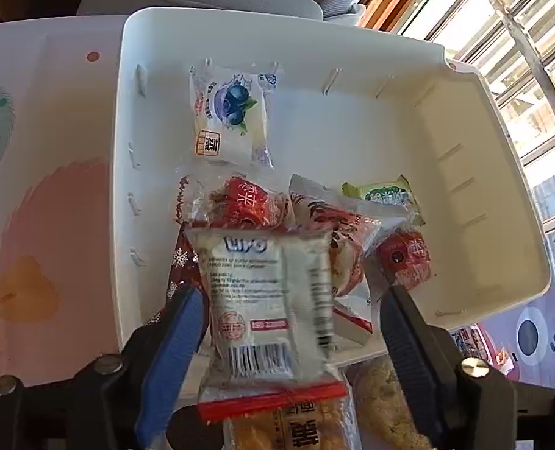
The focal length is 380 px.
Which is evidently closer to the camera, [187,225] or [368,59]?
[187,225]

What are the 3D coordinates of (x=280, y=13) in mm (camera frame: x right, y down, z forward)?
(2, -231, 366)

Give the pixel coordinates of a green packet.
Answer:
(383, 195)

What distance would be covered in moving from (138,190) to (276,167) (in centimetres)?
11.3

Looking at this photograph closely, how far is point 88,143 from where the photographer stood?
0.268 meters

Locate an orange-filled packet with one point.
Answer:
(290, 449)

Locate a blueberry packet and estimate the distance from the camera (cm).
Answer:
(230,113), 26.7 cm

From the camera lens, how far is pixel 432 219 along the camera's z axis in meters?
0.340

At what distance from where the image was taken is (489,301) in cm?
29.6

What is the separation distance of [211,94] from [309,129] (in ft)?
0.341

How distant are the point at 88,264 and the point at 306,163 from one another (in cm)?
19.3

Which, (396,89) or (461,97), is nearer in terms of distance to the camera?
(461,97)

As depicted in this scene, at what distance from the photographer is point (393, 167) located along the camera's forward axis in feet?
1.134

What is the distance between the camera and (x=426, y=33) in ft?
2.317

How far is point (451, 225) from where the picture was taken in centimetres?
34.3

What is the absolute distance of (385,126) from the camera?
14.16 inches

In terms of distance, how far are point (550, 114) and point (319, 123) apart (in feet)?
1.337

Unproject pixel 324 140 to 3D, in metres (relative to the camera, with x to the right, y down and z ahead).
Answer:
(0.042, -0.076, 0.330)

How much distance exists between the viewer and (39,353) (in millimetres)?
211

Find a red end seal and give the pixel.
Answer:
[273,400]

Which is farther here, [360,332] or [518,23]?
[518,23]

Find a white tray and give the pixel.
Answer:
[472,151]
